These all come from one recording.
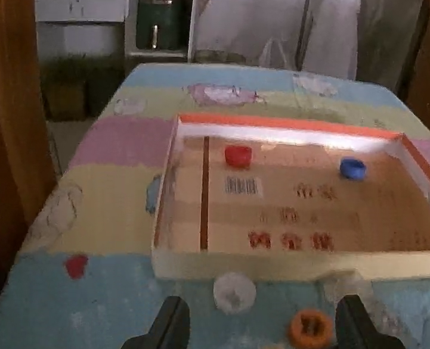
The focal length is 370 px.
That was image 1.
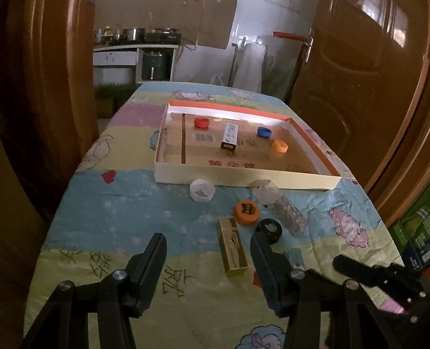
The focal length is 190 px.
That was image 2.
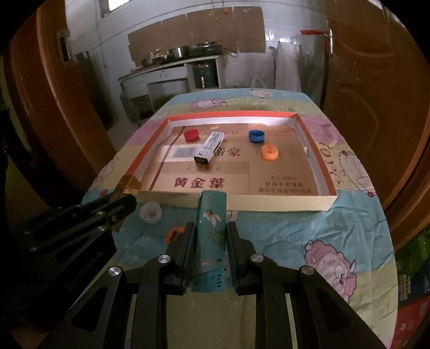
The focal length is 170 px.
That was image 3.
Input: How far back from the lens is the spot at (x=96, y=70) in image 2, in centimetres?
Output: Approx. 144.5 cm.
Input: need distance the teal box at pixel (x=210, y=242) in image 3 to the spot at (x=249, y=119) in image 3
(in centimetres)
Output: Approx. 29.8 cm.
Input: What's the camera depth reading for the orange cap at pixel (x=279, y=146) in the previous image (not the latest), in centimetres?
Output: Approx. 34.8 cm.
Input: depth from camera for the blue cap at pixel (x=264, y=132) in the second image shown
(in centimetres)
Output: Approx. 37.6 cm.
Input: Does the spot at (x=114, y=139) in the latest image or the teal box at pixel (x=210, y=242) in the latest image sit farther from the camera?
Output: The spot at (x=114, y=139) in the latest image.
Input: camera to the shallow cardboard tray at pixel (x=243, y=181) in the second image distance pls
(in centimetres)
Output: Approx. 25.7 cm.
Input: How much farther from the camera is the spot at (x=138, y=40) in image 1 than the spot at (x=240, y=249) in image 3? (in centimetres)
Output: 168.1 cm.
